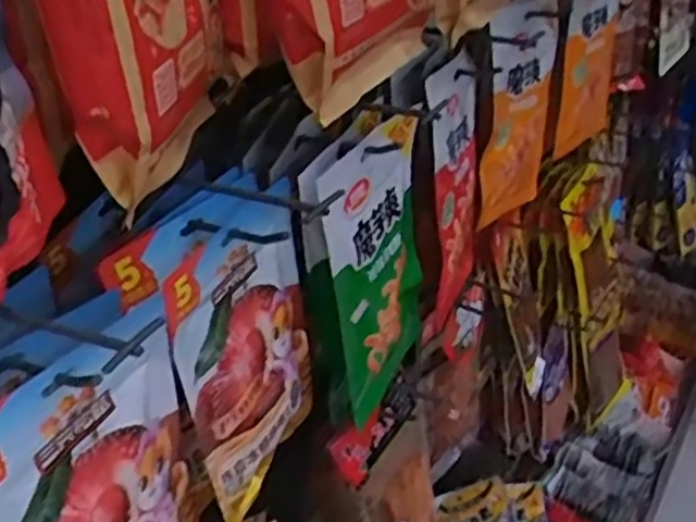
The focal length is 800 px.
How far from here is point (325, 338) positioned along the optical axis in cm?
64.4

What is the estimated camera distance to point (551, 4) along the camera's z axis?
87.7 cm

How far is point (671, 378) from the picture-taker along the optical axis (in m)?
1.562

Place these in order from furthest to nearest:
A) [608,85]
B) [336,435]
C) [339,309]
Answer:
[608,85]
[336,435]
[339,309]

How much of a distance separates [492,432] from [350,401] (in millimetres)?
756

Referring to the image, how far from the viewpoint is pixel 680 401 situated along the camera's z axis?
152.7 centimetres

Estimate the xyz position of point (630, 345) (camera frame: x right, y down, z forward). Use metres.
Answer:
(0.547, 0.164, 1.529)

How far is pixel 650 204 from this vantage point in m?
1.439

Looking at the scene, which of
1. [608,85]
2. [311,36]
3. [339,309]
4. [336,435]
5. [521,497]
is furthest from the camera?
[521,497]

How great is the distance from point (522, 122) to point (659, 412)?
2.865 ft

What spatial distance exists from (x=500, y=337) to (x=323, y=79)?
56.6 cm

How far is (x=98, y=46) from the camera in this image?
0.382 m

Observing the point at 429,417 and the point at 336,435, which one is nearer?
the point at 336,435

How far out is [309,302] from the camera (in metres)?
0.630

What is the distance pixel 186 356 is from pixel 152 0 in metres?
0.216

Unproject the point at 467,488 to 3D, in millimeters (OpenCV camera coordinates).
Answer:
(197, 377, 1313)

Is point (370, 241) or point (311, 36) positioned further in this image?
point (370, 241)

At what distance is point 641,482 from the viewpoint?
53.90 inches

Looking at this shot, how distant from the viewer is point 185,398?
51.0 cm

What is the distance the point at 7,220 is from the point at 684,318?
1.507 meters

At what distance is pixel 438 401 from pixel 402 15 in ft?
1.671

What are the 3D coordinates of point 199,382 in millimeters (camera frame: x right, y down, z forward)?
(-96, 79, 520)

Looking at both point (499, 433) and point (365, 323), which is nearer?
point (365, 323)
